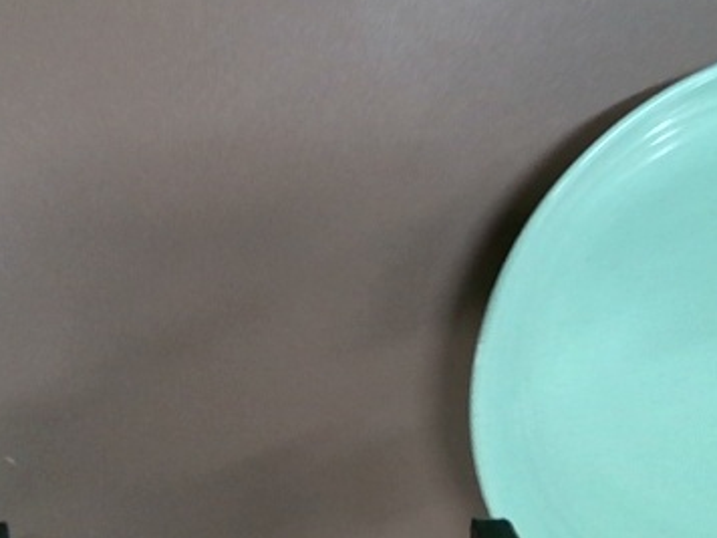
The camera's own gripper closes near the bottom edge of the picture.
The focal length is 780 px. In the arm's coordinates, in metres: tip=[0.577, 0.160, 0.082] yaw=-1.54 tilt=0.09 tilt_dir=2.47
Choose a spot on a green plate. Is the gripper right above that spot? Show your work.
Green plate: pixel (701, 387)
Going straight down, the gripper lands at: (271, 389)
Offset right in the picture ≈ 0.134 m
Offset up in the picture ≈ 0.001 m
Picture right, in the arm's axes = (cos(yaw), sin(yaw)) = (cos(-1.54), sin(-1.54)) = (0.031, -1.000)
Picture up, in the arm's axes = (-sin(yaw), cos(yaw)) = (1.000, 0.031)
Move = offset right * picture right + offset up * picture up = 0.134 * (0.031, -1.000) + 0.001 * (1.000, 0.031) = (0.005, -0.134) m
Goal = tip + move = (0.577, 0.160) + (0.005, -0.134) = (0.582, 0.026) m
Distance to move = sqrt(0.005^2 + (-0.134)^2) = 0.134 m
Lined up (within 0.02 m)? 0.134 >= 0.02, so no
